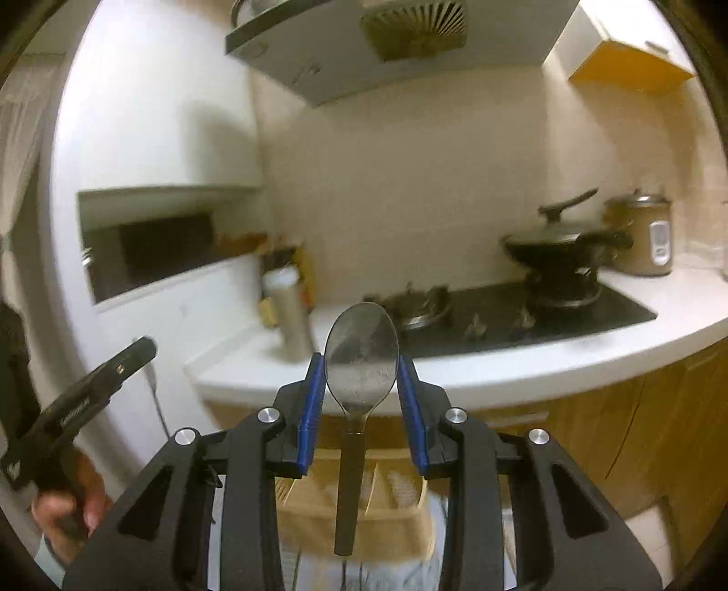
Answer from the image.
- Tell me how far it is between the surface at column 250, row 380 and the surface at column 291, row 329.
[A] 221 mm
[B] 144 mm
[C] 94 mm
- B
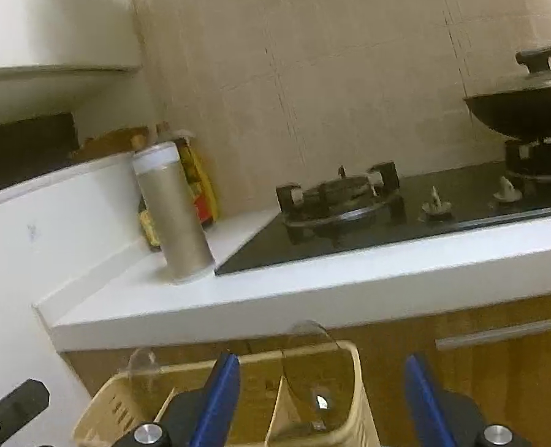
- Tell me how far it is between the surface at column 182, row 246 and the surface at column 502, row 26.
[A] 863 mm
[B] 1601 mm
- A
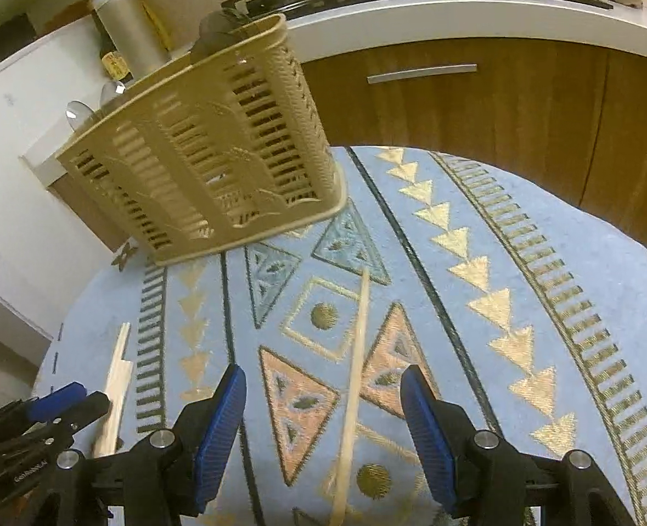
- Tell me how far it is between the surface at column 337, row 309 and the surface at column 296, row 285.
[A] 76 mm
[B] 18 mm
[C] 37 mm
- C
